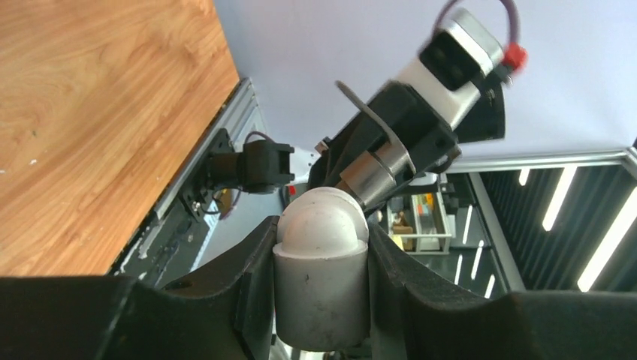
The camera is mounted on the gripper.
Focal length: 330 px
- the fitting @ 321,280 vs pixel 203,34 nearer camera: the fitting @ 321,280
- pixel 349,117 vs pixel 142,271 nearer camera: pixel 142,271
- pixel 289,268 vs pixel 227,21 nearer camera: pixel 289,268
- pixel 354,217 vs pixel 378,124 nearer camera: pixel 354,217
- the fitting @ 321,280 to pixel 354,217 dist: 2.7cm
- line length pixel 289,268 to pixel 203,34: 60.5cm
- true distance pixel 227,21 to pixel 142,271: 54.8cm
